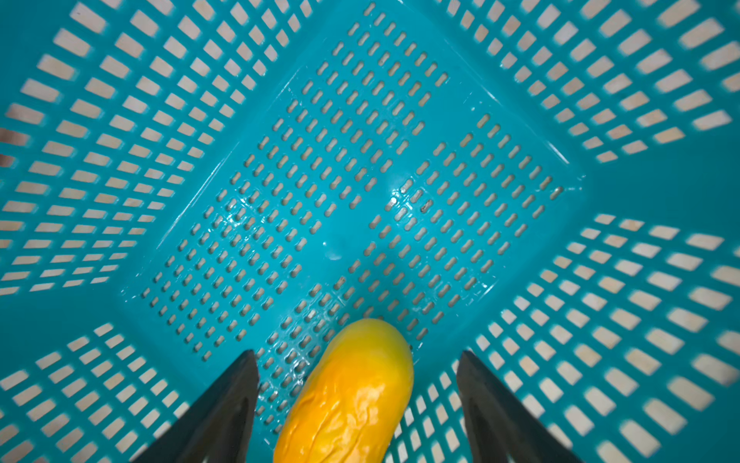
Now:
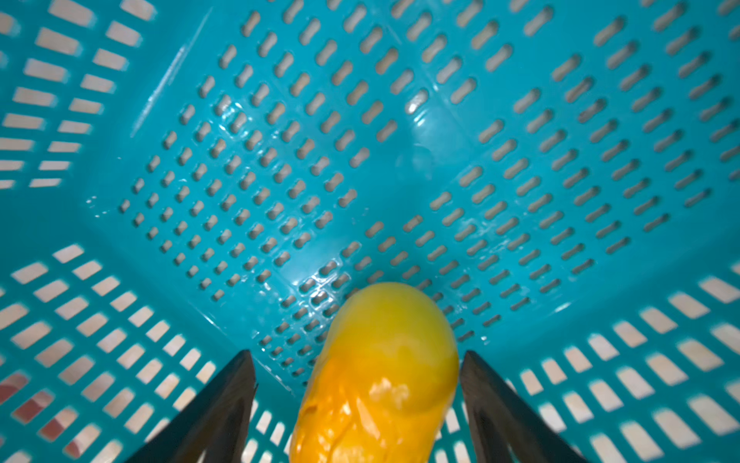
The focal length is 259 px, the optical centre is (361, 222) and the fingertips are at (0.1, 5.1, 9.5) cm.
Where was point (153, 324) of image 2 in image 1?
[156, 382]
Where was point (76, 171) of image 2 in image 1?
[120, 270]
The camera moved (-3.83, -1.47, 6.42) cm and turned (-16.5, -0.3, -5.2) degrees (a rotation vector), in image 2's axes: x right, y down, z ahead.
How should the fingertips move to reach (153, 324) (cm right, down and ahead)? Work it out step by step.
Same point in image 1: (156, 382)
Lens distortion: small, but non-square pixels can throw off triangulation
Depth ≈ 13.3 cm
Right of the camera ≈ -10.7 cm
Down from the camera ≈ 4.9 cm
From the fingertips = (right, down, depth) − fingertips = (-10.7, 4.9, 13.3) − (0.1, 5.1, 9.5) = (-10.8, -0.2, 3.8) cm
If I closed now, would that point be between the fingertips? no
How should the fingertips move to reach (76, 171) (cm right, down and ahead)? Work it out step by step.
Same point in image 1: (120, 270)
Lens distortion: small
Corrected for the turn = (120, 270) rotated by (16.5, 0.3, 5.2) degrees = (122, 173)
Disparity in x = 122 − 76 = 46 px
Pixels from centre = 122 − 361 = -239 px
Depth = (focal length × move right − pixels from centre × move ahead) / disparity = (259 × (-3.83) − (-239) × 6.42) / 46 = (-991.97 − (-1534.38)) / 46 = 542.41 / 46 = 11.8 cm
Right of the camera ≈ -13.0 cm
Down from the camera ≈ -2.1 cm
From the fingertips = (right, down, depth) − fingertips = (-13.0, -2.1, 11.8) − (0.1, 5.1, 9.5) = (-13.1, -7.2, 2.3) cm
If I closed now, would that point be between the fingertips? no
